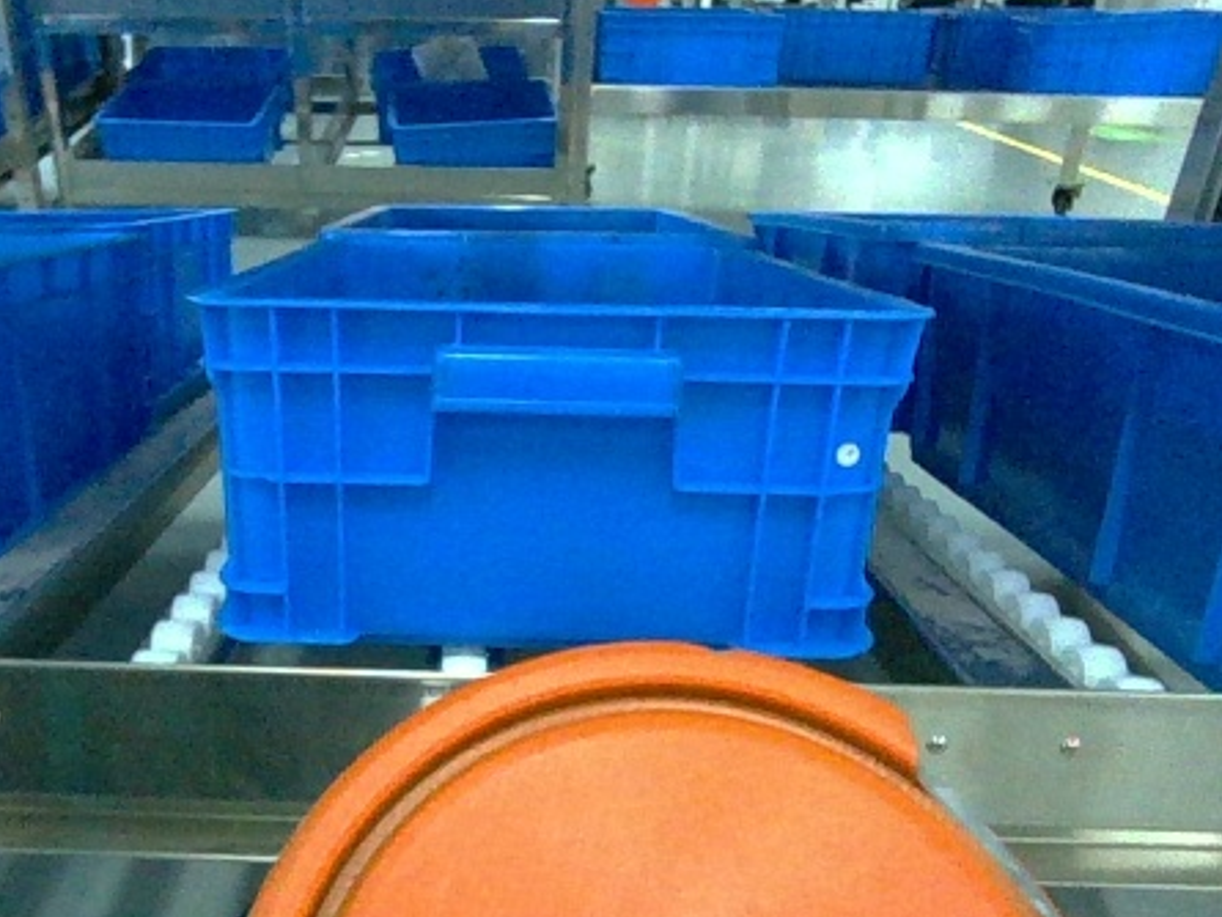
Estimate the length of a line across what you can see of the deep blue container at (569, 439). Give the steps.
Real size ≈ 29.3 cm
Edge pixels: (223, 431), (881, 448)
Size in pixels = √((881 - 223)² + (448 - 431)²) = 658 px
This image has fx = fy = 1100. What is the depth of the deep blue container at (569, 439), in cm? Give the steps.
Distance = focal length · real size / size in pixels = 1100 · 29.3 / 658 = 49.0 cm
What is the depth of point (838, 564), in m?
0.50
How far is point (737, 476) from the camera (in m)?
0.48
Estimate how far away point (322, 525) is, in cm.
50.0
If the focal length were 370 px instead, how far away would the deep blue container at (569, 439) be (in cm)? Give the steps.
Distance = focal length · real size / size in pixels = 370 · 29.3 / 658 = 16.5 cm
